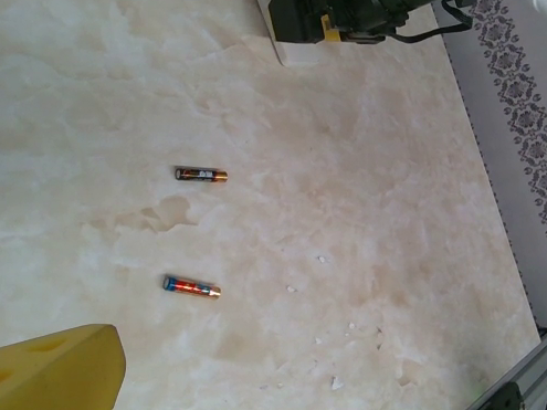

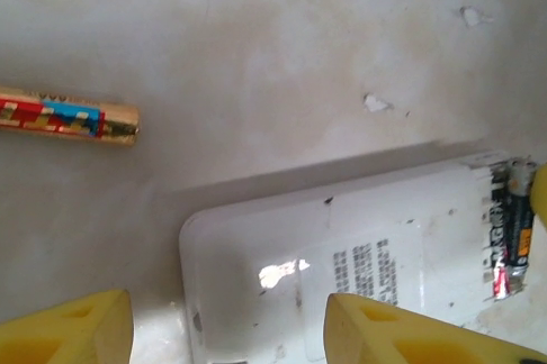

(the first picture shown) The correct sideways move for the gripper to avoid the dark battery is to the right.
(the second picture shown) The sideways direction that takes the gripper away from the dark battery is left.
